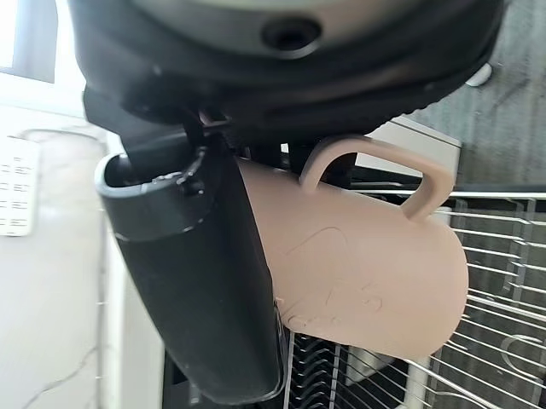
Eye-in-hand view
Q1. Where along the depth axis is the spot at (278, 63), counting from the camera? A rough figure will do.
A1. 44 mm.

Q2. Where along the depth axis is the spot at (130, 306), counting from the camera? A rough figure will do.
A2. 233 mm.

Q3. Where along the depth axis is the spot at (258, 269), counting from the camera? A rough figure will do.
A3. 68 mm.

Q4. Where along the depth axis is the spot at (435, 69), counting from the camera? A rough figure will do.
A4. 48 mm.

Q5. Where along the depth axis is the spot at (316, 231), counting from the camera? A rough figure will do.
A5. 98 mm.

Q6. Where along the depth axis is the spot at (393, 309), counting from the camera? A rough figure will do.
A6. 108 mm.

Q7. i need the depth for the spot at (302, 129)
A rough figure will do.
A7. 65 mm.

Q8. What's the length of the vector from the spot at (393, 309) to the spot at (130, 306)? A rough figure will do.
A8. 224 mm.

